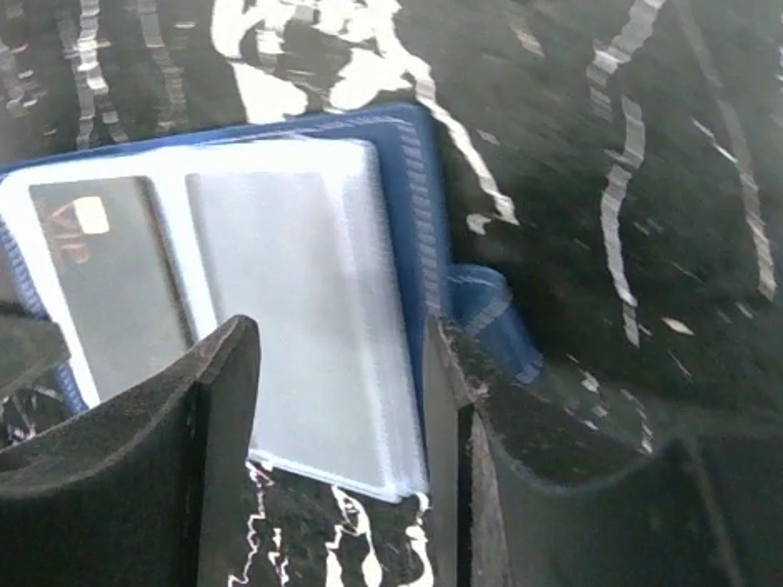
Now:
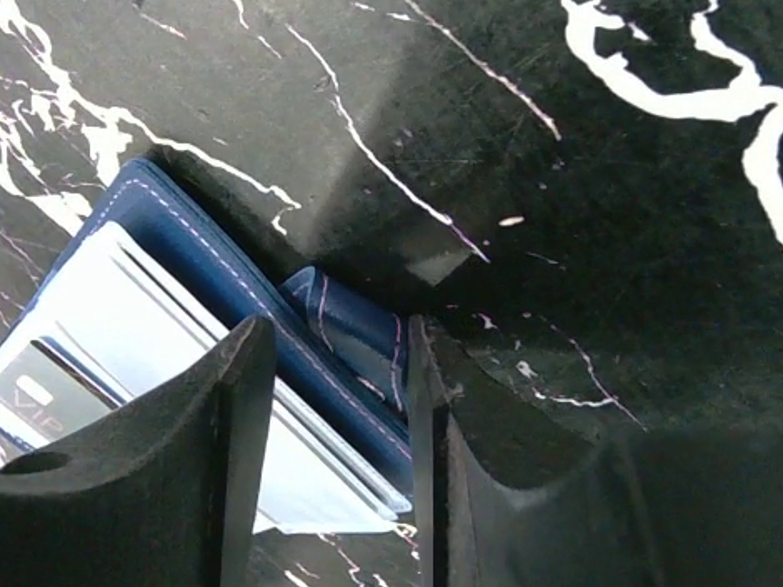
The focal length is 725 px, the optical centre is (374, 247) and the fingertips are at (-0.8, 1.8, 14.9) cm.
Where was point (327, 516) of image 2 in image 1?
[343, 467]
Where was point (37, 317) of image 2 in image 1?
[165, 160]
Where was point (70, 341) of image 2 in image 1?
[187, 199]
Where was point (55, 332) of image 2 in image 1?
[174, 183]
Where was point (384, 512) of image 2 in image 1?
[401, 487]
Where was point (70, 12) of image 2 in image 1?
out of view
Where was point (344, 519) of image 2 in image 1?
[360, 477]
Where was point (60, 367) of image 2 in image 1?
[144, 214]
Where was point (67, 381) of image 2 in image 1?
[138, 228]
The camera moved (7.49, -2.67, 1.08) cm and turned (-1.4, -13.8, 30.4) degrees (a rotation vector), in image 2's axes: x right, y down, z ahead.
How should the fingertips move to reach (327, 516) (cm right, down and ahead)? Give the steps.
Same point in image 1: (343, 467)
Lens distortion: small
Corrected for the turn = (343, 467) rotated by (1.4, 13.8, -30.4) degrees = (627, 395)
Shift in x = 627 - 327 = 300 px
Pixels from centre = 627 - 374 = 253 px
Depth = (focal length * move right - pixels from centre * move ahead) / shift = (725 * 7.49 - 253 * 1.08) / 300 = (5430.25 - 273.24) / 300 = 5157.01 / 300 = 17.2 cm
Right of the camera = (x - centre x) * depth / focal length = (327 - 374) * 17.2 / 725 = -1.1 cm
Down from the camera = (y - centre y) * depth / focal length = (516 - 247) * 17.2 / 725 = 6.4 cm
From the fingertips = (right, down, depth) - fingertips = (-1.1, 6.4, 17.2) - (-0.8, 1.8, 14.9) = (-0.3, 4.6, 2.3) cm
Between the fingers? no
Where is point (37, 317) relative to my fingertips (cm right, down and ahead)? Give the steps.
Same point in image 1: (165, 160)
Lens distortion: small
Corrected for the turn = (165, 160) rotated by (1.4, 13.8, -30.4) degrees = (318, 216)
Shift in x = 318 - 37 = 281 px
Pixels from centre = 318 - 374 = -56 px
Depth = (focal length * move right - pixels from centre * move ahead) / shift = (725 * 7.49 - (-56) * 1.08) / 281 = (5430.25 - (-60.48)) / 281 = 5490.73 / 281 = 19.5 cm
Right of the camera = (x - centre x) * depth / focal length = (37 - 374) * 19.5 / 725 = -9.1 cm
Down from the camera = (y - centre y) * depth / focal length = (317 - 247) * 19.5 / 725 = 1.9 cm
From the fingertips = (right, down, depth) - fingertips = (-9.1, 1.9, 19.5) - (-0.8, 1.8, 14.9) = (-8.3, 0.1, 4.6) cm
Between the fingers? no
